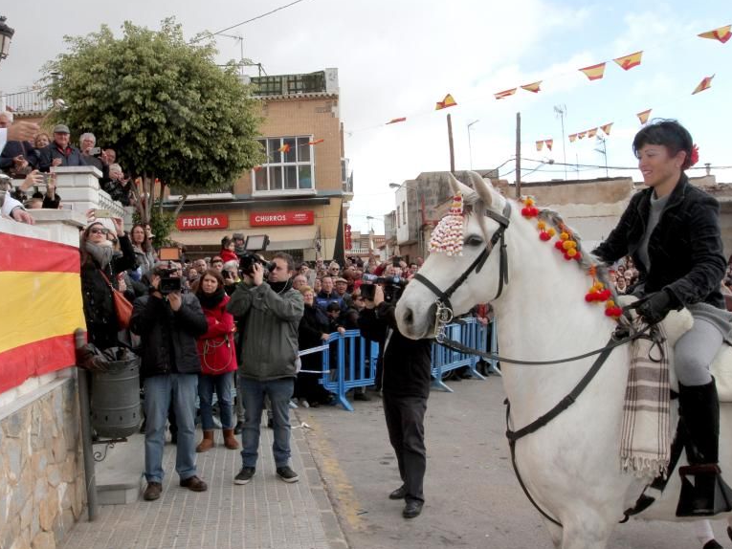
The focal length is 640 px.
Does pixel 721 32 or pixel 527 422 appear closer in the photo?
pixel 527 422

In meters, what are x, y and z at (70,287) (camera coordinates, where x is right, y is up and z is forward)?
(-2.32, -0.10, 4.86)

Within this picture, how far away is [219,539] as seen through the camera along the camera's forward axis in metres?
4.72

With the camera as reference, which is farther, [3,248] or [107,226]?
[107,226]

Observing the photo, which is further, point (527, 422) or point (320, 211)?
point (320, 211)

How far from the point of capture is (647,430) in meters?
3.02

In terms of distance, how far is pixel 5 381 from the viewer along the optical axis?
352 cm

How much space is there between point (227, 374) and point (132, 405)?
81.0 inches

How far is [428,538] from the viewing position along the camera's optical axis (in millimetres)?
4993

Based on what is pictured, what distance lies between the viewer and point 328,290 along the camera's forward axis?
1066 centimetres

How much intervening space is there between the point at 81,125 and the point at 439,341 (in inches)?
582

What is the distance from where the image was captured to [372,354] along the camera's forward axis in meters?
10.1

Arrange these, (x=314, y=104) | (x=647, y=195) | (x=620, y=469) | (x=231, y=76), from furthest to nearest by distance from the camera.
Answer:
(x=314, y=104)
(x=231, y=76)
(x=647, y=195)
(x=620, y=469)

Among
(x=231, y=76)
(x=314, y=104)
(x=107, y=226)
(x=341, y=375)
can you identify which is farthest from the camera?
(x=314, y=104)

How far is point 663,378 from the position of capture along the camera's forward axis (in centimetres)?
312

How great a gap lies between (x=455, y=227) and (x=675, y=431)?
1.46 meters

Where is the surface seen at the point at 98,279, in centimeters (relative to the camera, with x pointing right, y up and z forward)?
(-237, -5, 549)

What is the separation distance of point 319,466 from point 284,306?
1902mm

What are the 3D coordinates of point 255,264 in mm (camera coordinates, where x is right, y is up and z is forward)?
(-1063, 97, 6066)

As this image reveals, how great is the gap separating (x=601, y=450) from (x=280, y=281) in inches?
150

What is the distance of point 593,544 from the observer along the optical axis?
309 cm

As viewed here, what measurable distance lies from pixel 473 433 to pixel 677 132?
17.9ft

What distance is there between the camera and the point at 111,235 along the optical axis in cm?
646
